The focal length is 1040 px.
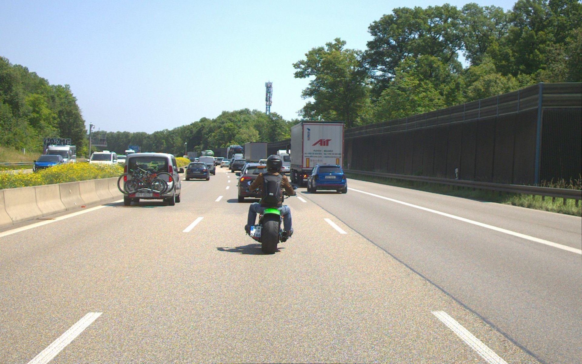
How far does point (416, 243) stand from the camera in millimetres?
19599

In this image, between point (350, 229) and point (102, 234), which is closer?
point (102, 234)

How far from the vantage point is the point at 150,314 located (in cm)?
1031

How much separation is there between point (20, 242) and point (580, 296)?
10782 millimetres

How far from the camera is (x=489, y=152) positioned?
53731mm

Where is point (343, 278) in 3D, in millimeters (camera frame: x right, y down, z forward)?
(721, 1311, 13753)

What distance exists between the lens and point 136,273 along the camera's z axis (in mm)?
14062

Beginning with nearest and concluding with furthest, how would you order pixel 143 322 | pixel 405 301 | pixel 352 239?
pixel 143 322 < pixel 405 301 < pixel 352 239

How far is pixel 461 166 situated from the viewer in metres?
61.3

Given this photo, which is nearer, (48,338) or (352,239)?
(48,338)

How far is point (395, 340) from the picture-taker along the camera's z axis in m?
8.91

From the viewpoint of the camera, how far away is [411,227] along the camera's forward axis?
80.7ft

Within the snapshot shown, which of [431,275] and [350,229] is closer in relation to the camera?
[431,275]

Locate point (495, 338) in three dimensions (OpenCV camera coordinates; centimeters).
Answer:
(181, 138, 907)

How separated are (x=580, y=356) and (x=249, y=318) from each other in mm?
3332

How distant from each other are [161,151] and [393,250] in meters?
18.0

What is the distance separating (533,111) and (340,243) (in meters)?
28.0

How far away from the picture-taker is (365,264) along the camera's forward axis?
612 inches

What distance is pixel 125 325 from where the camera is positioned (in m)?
9.59

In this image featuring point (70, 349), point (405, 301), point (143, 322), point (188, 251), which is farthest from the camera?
point (188, 251)

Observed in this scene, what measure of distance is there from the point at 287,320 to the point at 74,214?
1952 centimetres

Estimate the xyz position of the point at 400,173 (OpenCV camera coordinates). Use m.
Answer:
(8.14, -0.34, 75.90)

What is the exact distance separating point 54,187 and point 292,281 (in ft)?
57.0
